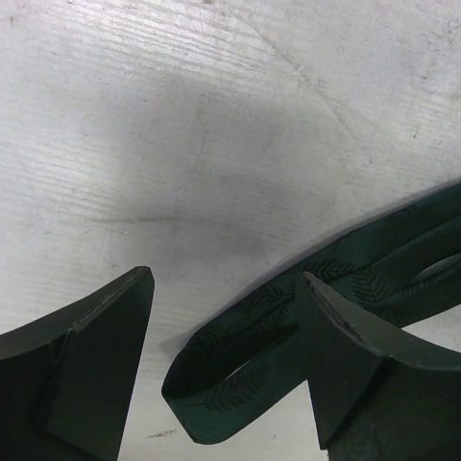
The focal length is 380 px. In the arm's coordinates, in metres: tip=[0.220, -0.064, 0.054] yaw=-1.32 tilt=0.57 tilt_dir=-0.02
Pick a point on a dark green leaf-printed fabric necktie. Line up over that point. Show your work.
Dark green leaf-printed fabric necktie: pixel (238, 365)
Spot straight below the gripper: (212, 241)
Offset right in the picture ≈ 0.012 m
Offset up in the picture ≈ -0.070 m
Picture right, in the arm's axes = (cos(yaw), sin(yaw)) = (cos(-1.32), sin(-1.32)) = (0.248, -0.969)
Picture up, in the arm's axes = (-sin(yaw), cos(yaw)) = (0.969, 0.248)
Move = offset right * picture right + offset up * picture up = 0.012 * (0.248, -0.969) + (-0.070) * (0.969, 0.248) = (-0.065, -0.029) m
Target = tip + move = (0.220, -0.064) + (-0.065, -0.029) = (0.155, -0.093) m
Distance to move = sqrt((-0.065)^2 + (-0.029)^2) = 0.071 m
Lined up to begin with (within 0.02 m)? 0.071 >= 0.02, so no
